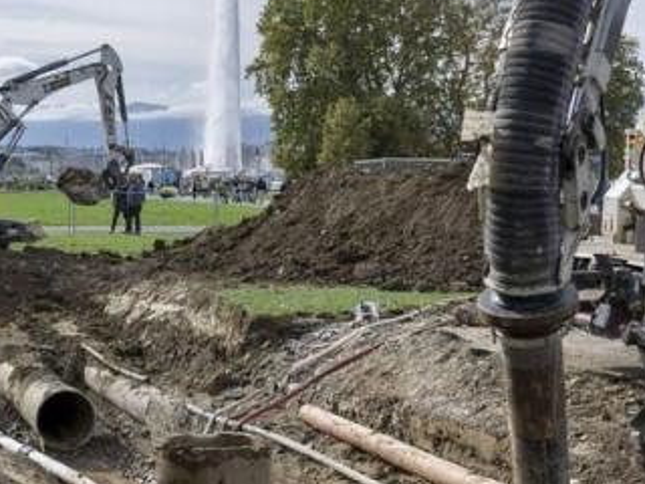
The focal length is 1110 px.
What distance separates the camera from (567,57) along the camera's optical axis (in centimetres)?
445

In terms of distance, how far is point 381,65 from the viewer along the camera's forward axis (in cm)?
3906

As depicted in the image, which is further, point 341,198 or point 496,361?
point 341,198

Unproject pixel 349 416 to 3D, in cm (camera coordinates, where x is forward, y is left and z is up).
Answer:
(1047, -25, -163)

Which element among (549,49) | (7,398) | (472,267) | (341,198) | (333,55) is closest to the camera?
(549,49)

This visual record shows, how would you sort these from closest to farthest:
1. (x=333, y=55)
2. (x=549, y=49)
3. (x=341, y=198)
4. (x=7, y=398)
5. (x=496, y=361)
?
(x=549, y=49)
(x=496, y=361)
(x=7, y=398)
(x=341, y=198)
(x=333, y=55)

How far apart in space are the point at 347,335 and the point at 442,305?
1.30m

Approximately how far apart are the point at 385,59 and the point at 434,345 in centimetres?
2925

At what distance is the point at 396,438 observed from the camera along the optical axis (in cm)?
974

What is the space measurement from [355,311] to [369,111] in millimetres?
24262

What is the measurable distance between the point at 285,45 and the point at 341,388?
29.0 metres

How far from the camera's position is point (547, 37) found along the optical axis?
4434 mm

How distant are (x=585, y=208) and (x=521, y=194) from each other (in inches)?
22.0

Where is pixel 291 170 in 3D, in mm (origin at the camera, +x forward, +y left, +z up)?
(38757, 1103, 2496)

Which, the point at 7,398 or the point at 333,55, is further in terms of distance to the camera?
the point at 333,55

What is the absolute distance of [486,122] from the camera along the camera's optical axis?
518 centimetres

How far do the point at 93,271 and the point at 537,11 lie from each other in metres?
15.6

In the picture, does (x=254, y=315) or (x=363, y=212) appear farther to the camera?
(x=363, y=212)

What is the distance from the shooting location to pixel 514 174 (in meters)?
4.42

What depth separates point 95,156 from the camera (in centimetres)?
2547

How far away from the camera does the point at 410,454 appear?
29.6ft

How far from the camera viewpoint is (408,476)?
9.02m

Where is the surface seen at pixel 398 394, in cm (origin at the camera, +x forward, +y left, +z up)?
(1017, -68, -138)
